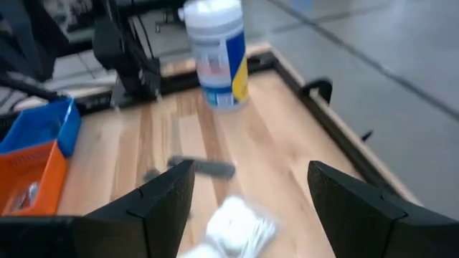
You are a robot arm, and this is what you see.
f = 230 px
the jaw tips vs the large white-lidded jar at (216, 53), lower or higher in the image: Lower.
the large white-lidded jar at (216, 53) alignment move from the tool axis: Left 3.5cm, up 3.7cm.
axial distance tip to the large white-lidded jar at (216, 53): 35.0cm.
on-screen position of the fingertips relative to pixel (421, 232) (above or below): Above.
